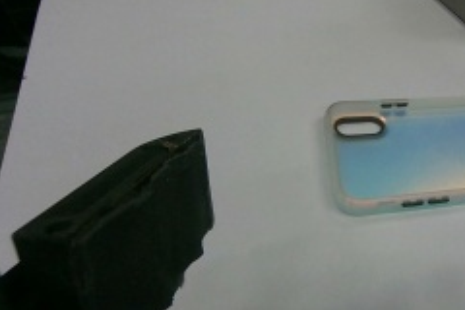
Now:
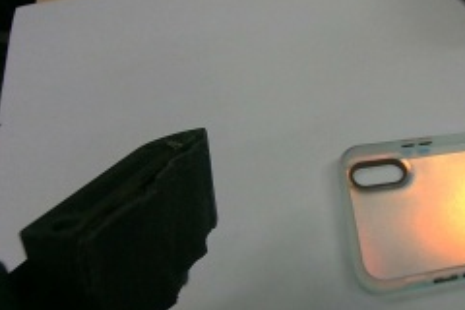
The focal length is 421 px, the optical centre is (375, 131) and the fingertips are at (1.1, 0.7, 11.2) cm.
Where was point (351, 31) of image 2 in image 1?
[343, 23]
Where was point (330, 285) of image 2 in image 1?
[313, 210]
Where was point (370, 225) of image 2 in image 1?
[350, 163]
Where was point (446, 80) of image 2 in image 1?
[424, 62]
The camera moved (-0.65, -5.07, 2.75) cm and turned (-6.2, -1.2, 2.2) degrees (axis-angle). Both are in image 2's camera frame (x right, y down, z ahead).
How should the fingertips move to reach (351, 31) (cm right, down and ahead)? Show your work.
Same point in image 1: (343, 23)
Lens distortion: small
Corrected for the turn = (343, 23) rotated by (6.2, 1.2, -2.2) degrees = (346, -26)
Disparity in y = -26 - 31 = -57 px
Pixels from centre = -26 - 131 = -157 px
Depth = (focal length * move down - pixels from centre * move ahead) / disparity = (421 * (-5.07) - (-157) * 2.75) / (-57) = (-2134.47 - (-431.75)) / (-57) = -1702.72 / (-57) = 29.9 cm
Right of the camera = (x - centre x) * depth / focal length = (351 - 375) * 29.9 / 421 = -1.7 cm
Down from the camera = (y - centre y) * depth / focal length = (31 - 131) * 29.9 / 421 = -7.1 cm
Offset = (right, down, depth) - fingertips = (-1.7, -7.1, 29.9) - (1.1, 0.7, 11.2) = (-2.8, -7.8, 18.7) cm
Would the fingertips close on that exact spot? no
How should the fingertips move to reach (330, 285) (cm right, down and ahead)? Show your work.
Same point in image 1: (313, 210)
Lens distortion: small
Corrected for the turn = (313, 210) rotated by (6.2, 1.2, -2.2) degrees = (325, 166)
Disparity in y = 166 - 285 = -119 px
Pixels from centre = 166 - 131 = 35 px
Depth = (focal length * move down - pixels from centre * move ahead) / disparity = (421 * (-5.07) - 35 * 2.75) / (-119) = (-2134.47 - 96.25) / (-119) = -2230.72 / (-119) = 18.7 cm
Right of the camera = (x - centre x) * depth / focal length = (330 - 375) * 18.7 / 421 = -2.0 cm
Down from the camera = (y - centre y) * depth / focal length = (285 - 131) * 18.7 / 421 = 6.8 cm
Offset = (right, down, depth) - fingertips = (-2.0, 6.8, 18.7) - (1.1, 0.7, 11.2) = (-3.1, 6.1, 7.5) cm
Would the fingertips close on that exact spot? no
